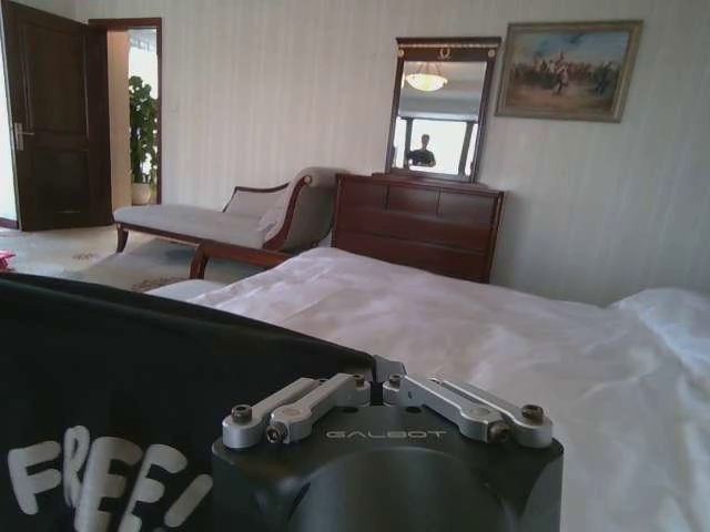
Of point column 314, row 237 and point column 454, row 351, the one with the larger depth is point column 314, row 237.
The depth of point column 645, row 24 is 2.66 m.
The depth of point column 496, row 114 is 3.06 m.
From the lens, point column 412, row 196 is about 2.91 m away.
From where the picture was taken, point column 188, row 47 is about 3.90 m away.
